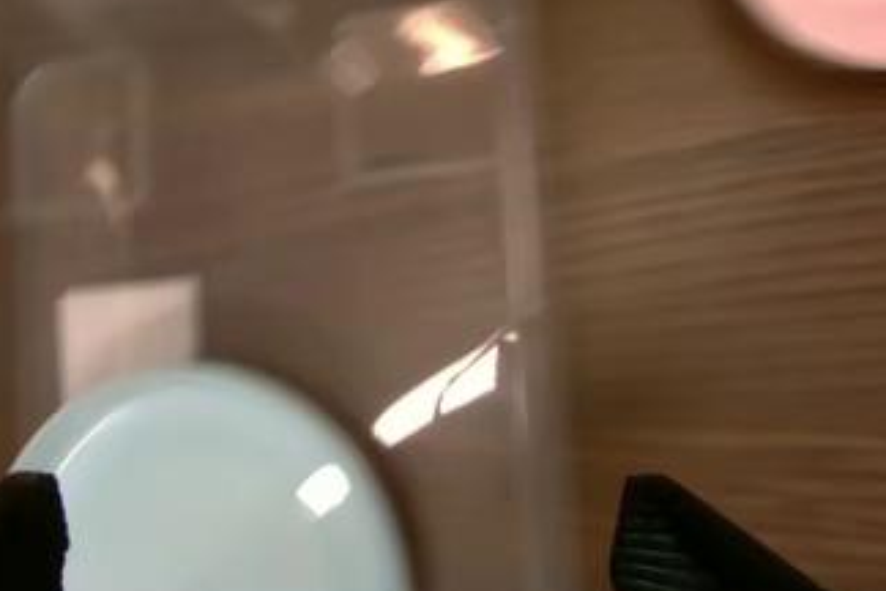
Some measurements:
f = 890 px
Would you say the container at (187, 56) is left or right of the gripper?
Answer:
To grasp the container at (187, 56), the jaws have to slide left.
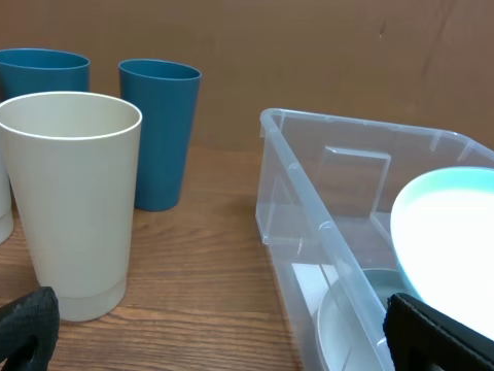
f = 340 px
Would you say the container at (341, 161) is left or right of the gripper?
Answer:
To grasp the container at (341, 161), the jaws have to slide right.
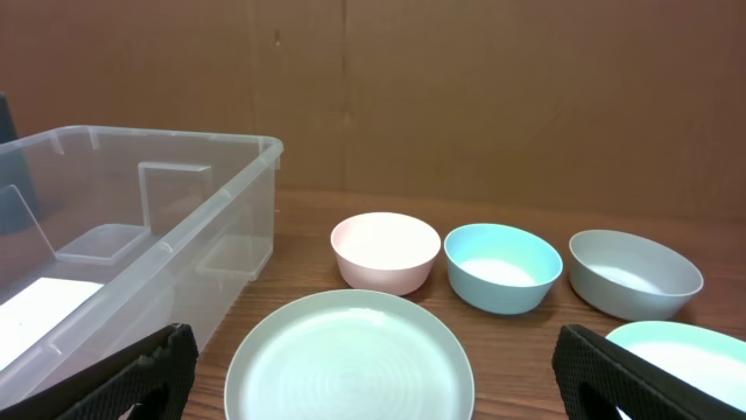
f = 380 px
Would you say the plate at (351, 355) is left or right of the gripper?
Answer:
To grasp the plate at (351, 355), the jaws have to slide left.
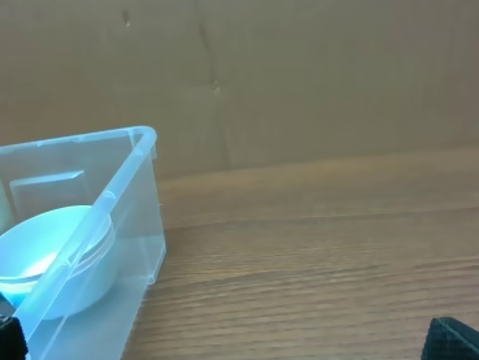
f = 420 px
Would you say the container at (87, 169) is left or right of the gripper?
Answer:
To grasp the container at (87, 169), the jaws have to slide left.
